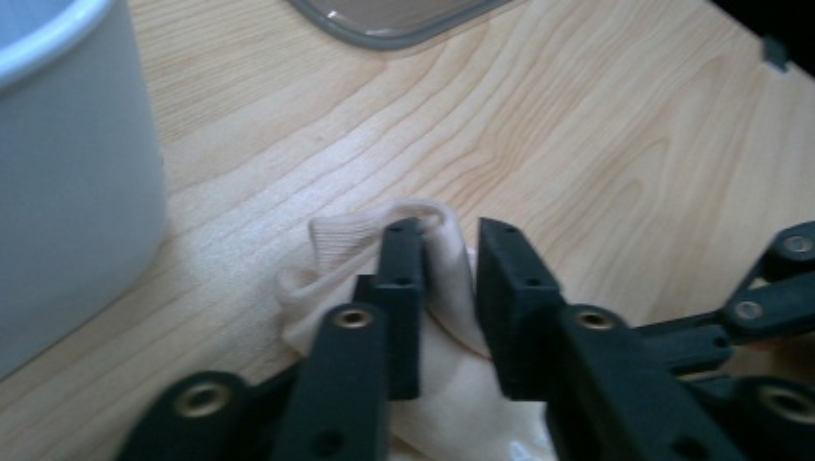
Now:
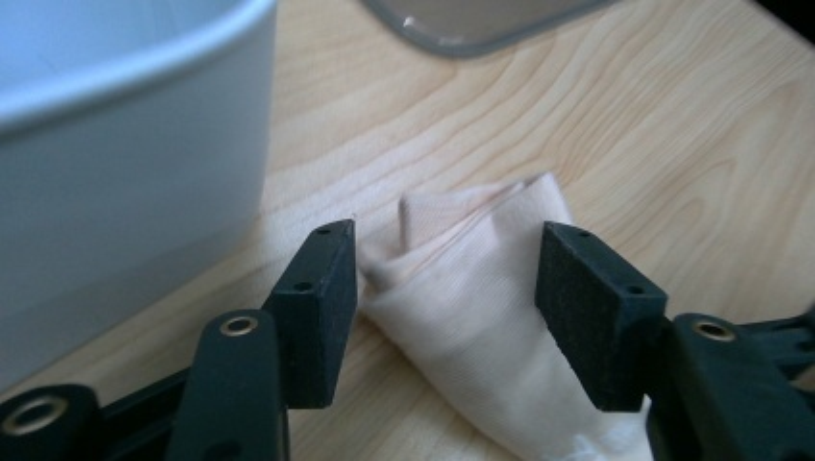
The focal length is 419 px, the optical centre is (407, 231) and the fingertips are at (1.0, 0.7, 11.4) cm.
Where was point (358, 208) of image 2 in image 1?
[283, 220]
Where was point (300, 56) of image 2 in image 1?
[211, 56]
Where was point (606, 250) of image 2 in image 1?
[523, 243]
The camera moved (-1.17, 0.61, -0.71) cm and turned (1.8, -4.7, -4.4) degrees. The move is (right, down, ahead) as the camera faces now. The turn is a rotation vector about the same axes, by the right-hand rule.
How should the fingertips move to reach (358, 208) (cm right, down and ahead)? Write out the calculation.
Match in image 1: (283, 220)
Lens distortion: small
With the camera's turn undone = (283, 220) rotated by (-1.8, 4.7, 4.4) degrees = (320, 225)
Parallax in x = 320 - 358 = -38 px
Pixels from centre = 320 - 407 = -87 px
Depth = (focal length * move right - pixels from centre * move ahead) / parallax = (419 * (-1.17) - (-87) * (-0.71)) / (-38) = (-490.23 - 61.77) / (-38) = -552 / (-38) = 14.5 cm
Right of the camera = (x - centre x) * depth / focal length = (358 - 407) * 14.5 / 419 = -1.7 cm
Down from the camera = (y - centre y) * depth / focal length = (208 - 231) * 14.5 / 419 = -0.8 cm
From the fingertips = (right, down, depth) - fingertips = (-1.7, -0.8, 14.5) - (1.0, 0.7, 11.4) = (-2.7, -1.5, 3.1) cm
Would the fingertips close on that exact spot? no
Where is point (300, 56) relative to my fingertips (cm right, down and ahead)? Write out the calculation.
Match in image 1: (211, 56)
Lens distortion: small
With the camera's turn undone = (211, 56) rotated by (-1.8, 4.7, 4.4) degrees = (266, 64)
Parallax in x = 266 - 300 = -34 px
Pixels from centre = 266 - 407 = -141 px
Depth = (focal length * move right - pixels from centre * move ahead) / parallax = (419 * (-1.17) - (-141) * (-0.71)) / (-34) = (-490.23 - 100.11) / (-34) = -590.34 / (-34) = 17.4 cm
Right of the camera = (x - centre x) * depth / focal length = (300 - 407) * 17.4 / 419 = -4.4 cm
Down from the camera = (y - centre y) * depth / focal length = (56 - 231) * 17.4 / 419 = -7.3 cm
From the fingertips = (right, down, depth) - fingertips = (-4.4, -7.3, 17.4) - (1.0, 0.7, 11.4) = (-5.4, -8.0, 6.0) cm
Would the fingertips close on that exact spot? no
